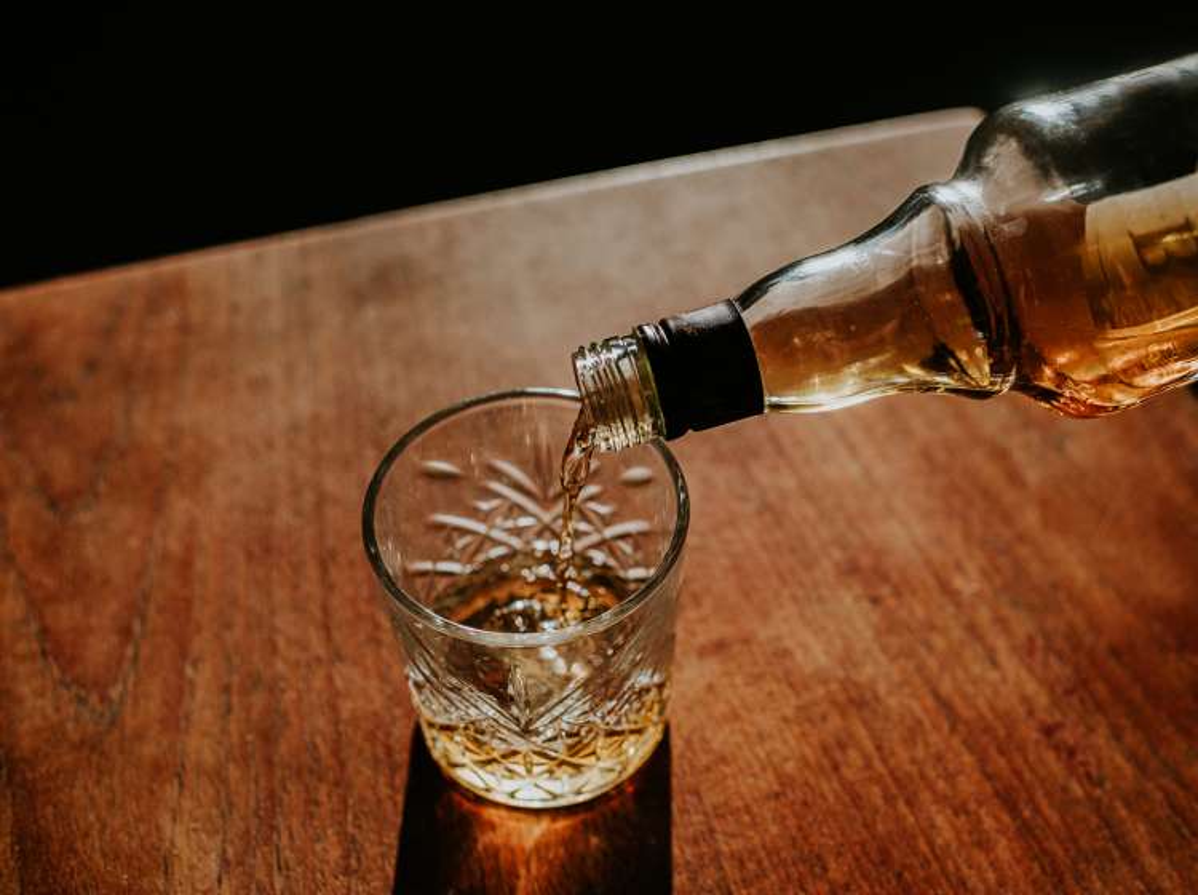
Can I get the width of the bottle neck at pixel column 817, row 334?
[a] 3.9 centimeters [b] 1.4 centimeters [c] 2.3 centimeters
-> a
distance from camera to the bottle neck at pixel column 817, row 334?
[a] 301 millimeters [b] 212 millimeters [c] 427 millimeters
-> c
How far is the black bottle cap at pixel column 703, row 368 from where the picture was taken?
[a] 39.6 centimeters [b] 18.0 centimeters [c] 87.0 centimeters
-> a
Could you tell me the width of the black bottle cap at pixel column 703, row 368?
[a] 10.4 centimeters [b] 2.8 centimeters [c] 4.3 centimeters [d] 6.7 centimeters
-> b
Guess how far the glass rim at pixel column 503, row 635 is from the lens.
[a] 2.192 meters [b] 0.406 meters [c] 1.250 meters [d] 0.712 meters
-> b
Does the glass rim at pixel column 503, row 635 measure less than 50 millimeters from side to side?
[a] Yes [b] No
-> b
